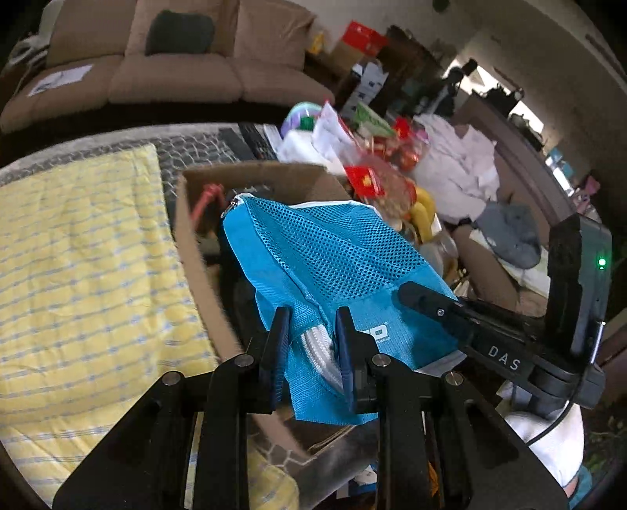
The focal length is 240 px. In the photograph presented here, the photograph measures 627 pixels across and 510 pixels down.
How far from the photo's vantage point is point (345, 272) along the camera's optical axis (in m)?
0.172

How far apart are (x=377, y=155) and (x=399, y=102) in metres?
2.365

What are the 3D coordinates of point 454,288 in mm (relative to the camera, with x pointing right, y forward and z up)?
(366, 544, -88)

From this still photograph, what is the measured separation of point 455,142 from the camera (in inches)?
44.79

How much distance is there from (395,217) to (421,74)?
256.8 cm

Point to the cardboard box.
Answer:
(188, 243)

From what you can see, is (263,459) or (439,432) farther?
(263,459)

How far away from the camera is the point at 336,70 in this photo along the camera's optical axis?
121.5 centimetres

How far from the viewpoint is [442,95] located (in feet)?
6.954

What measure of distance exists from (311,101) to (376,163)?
98.8 cm

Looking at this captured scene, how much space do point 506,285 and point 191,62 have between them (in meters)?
1.937

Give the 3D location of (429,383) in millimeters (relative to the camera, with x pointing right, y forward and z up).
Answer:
(40, 68, -44)

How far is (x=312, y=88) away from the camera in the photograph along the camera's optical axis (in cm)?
116.7

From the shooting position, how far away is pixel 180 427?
5.2cm

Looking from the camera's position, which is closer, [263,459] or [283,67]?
[263,459]

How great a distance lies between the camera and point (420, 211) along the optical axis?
58.1 centimetres

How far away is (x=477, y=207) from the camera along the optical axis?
3.563 ft
